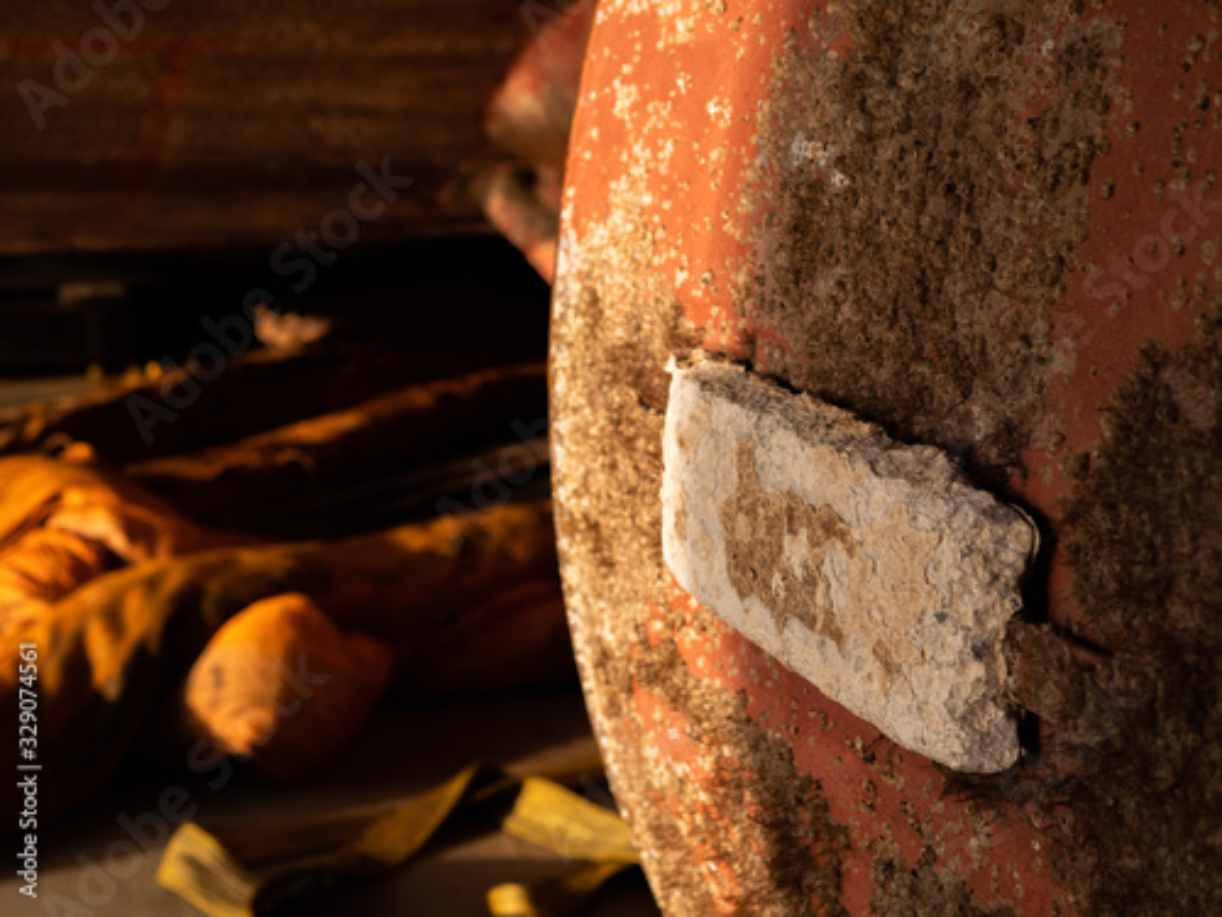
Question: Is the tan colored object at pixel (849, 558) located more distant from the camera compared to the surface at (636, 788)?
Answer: no

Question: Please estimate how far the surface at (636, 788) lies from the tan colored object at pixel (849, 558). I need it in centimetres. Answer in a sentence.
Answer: The straight-line distance between the surface at (636, 788) and the tan colored object at pixel (849, 558) is 20.6 centimeters.

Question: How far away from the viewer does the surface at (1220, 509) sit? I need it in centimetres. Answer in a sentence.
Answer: The camera depth at the surface at (1220, 509) is 48.4 centimeters.

